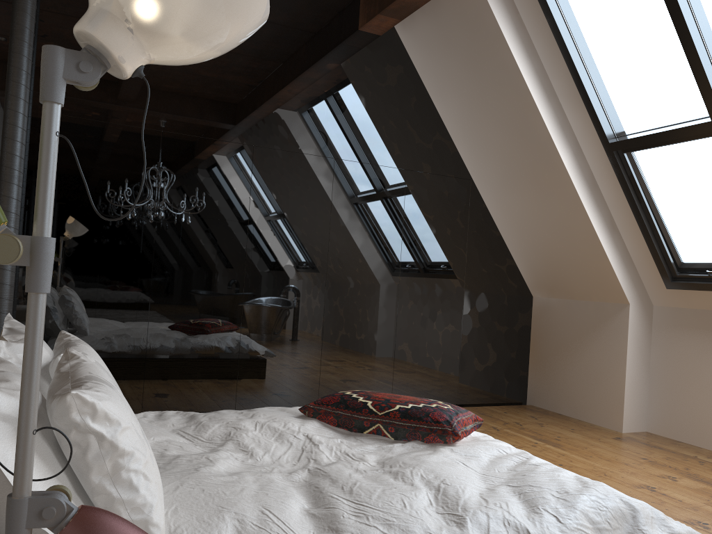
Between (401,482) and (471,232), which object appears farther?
(471,232)

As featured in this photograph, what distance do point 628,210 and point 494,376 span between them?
1917 mm

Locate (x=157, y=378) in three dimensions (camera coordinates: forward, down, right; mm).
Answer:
(4335, 785, -1396)

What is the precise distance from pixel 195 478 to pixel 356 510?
472mm

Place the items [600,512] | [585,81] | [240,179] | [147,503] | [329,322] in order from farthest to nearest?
[329,322] → [240,179] → [585,81] → [600,512] → [147,503]

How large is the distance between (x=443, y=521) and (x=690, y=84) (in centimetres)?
318

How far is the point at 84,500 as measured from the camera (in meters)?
1.36

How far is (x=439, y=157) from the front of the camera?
533 centimetres

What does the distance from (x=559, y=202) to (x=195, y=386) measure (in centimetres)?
307

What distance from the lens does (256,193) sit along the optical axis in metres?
4.63

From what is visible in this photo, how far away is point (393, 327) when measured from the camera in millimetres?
5150

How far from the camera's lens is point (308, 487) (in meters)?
1.95

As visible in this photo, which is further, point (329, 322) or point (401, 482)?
point (329, 322)

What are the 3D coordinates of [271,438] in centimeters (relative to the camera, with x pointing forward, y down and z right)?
(246, 68, -34)

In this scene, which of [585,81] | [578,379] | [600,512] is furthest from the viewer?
[578,379]

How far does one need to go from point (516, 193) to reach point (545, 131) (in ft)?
2.47

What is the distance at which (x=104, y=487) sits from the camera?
133 centimetres

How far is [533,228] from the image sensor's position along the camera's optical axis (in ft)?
17.1

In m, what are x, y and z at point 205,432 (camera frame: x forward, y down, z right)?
(2.45, 0.66, -0.60)

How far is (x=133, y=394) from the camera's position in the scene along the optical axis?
14.0ft

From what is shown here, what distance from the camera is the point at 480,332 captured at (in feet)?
18.1

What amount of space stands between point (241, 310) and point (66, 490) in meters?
3.76
